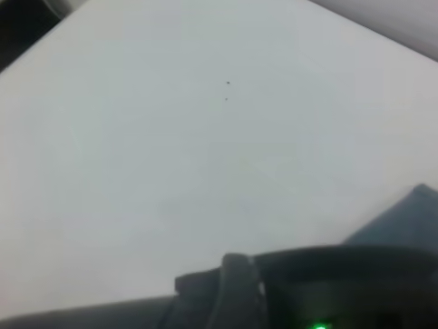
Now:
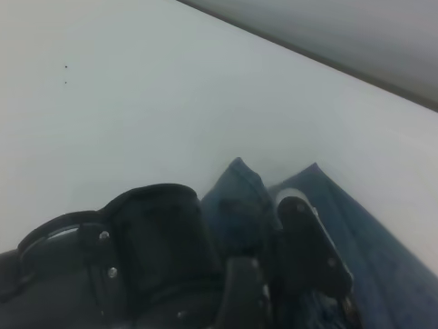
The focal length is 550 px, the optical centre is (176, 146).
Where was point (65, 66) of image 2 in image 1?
[228, 83]
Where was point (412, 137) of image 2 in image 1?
out of view
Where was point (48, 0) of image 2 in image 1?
[216, 14]
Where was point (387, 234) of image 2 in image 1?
out of view
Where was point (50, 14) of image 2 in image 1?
[217, 28]
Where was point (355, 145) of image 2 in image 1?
out of view
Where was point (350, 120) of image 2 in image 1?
out of view
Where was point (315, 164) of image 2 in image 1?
out of view
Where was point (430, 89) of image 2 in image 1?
out of view
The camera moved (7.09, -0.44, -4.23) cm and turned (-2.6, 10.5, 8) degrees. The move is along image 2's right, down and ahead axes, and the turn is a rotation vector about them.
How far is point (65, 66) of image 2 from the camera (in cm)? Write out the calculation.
Same point in image 1: (228, 83)
Lens distortion: small
With the camera's turn undone = (228, 83) rotated by (2.6, -10.5, -8) degrees = (116, 58)
Shift in x = 116 - 65 = 51 px
Pixels from centre = 116 - 176 = -60 px
Depth = (focal length · move right - pixels from centre · move ahead) / shift = (550 · 7.09 - (-60) · (-4.23)) / 51 = (3899.5 - 253.8) / 51 = 3645.7 / 51 = 71.5 cm
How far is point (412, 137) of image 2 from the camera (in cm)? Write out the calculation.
Same point in image 1: out of view, so can't triangulate
Estimated depth ≈ 54.6 cm
